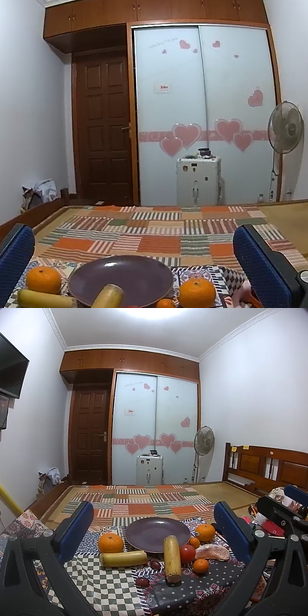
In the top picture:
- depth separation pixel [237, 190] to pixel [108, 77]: 0.66 m.
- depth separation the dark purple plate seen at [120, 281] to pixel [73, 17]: 1.84 m.
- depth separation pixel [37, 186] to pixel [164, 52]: 0.31 m.
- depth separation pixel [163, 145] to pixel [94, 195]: 0.72 m.
